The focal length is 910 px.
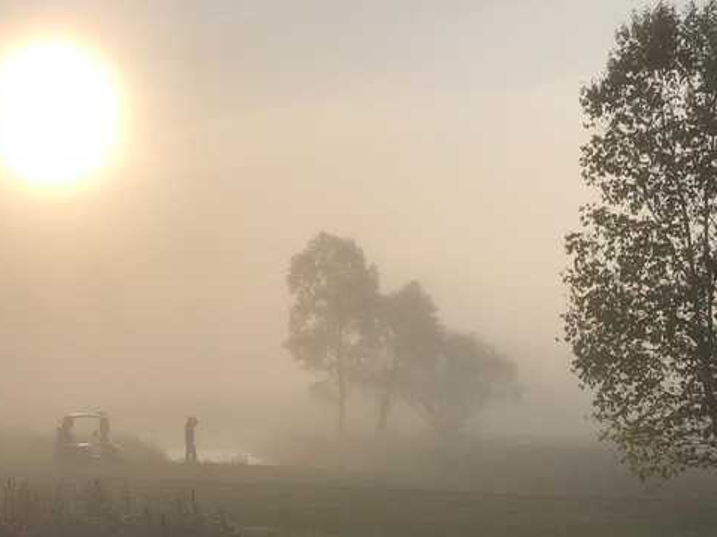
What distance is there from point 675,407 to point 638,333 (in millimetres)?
2767

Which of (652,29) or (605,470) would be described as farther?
(605,470)

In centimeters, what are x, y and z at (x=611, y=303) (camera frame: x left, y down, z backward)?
(-790, 110, -2852)

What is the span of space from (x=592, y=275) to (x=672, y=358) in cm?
358

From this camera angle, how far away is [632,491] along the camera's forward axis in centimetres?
5647

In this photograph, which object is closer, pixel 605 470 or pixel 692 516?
pixel 692 516

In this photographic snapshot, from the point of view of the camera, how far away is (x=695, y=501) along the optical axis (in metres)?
49.4

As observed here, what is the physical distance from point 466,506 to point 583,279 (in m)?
20.0

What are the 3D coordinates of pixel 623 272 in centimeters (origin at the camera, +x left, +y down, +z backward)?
(-829, 12, -2859)

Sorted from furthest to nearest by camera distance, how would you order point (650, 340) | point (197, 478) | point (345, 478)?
point (345, 478) > point (197, 478) > point (650, 340)

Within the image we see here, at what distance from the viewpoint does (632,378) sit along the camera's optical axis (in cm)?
2838

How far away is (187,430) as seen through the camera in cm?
6488

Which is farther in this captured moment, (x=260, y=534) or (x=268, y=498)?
(x=268, y=498)

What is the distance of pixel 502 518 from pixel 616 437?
44.9ft

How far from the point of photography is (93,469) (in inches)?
2152

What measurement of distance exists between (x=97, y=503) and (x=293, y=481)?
2322 cm

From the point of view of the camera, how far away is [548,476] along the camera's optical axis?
6732 cm

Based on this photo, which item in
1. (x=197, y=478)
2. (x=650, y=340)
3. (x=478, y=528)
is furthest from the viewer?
(x=197, y=478)

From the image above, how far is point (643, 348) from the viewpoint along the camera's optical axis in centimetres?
2838

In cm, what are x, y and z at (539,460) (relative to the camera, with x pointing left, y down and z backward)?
(-1547, 1638, -7785)

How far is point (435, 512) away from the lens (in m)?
42.9

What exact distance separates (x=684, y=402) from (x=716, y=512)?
19.9 meters

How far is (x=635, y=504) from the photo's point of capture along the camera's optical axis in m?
48.4
